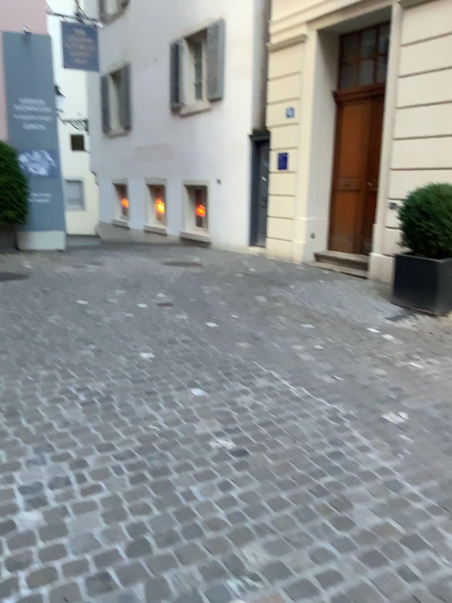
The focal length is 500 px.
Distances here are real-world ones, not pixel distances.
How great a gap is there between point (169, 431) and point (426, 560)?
4.34 feet

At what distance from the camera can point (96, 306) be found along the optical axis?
480 cm

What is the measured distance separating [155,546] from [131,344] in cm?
220

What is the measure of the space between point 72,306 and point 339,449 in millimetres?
3031

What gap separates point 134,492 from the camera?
2.09 meters

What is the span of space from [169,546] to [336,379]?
6.81ft

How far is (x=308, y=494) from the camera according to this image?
7.15 feet

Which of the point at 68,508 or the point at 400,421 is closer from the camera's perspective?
the point at 68,508

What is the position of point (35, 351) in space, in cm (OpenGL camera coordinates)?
(-136, -40, -357)

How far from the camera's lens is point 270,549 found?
1828mm

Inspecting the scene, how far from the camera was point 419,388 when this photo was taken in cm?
356

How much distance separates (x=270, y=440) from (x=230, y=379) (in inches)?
33.3

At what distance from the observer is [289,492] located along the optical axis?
2.18 metres

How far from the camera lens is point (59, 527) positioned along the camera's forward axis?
72.5 inches

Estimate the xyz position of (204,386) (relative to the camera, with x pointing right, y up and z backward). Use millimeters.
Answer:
(-131, -591, -3230)

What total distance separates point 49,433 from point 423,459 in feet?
6.32

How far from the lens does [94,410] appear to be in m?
2.80

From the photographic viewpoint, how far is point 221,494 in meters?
2.10

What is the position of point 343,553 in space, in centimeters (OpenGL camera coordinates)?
(44, -95, -184)
